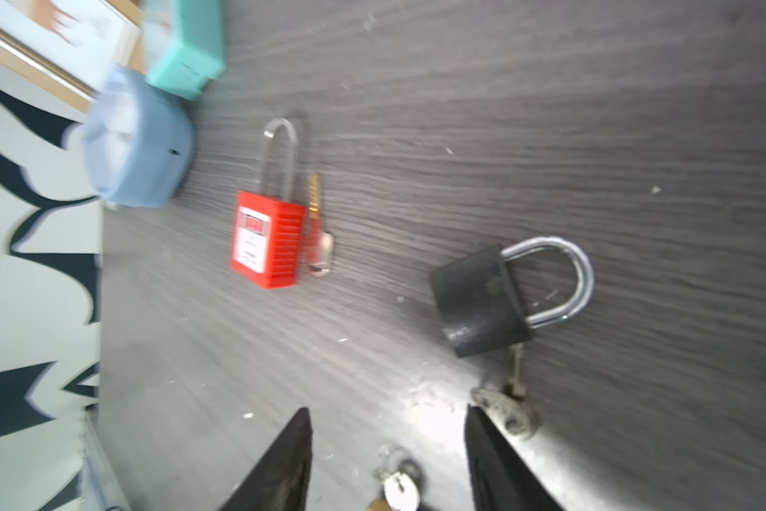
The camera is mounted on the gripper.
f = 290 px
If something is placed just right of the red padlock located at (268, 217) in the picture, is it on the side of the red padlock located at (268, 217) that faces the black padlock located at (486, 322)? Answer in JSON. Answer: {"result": "yes"}
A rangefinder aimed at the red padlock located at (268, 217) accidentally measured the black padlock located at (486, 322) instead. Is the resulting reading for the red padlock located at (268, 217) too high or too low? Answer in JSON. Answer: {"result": "too low"}
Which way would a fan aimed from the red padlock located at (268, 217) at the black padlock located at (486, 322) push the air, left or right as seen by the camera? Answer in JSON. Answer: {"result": "right"}
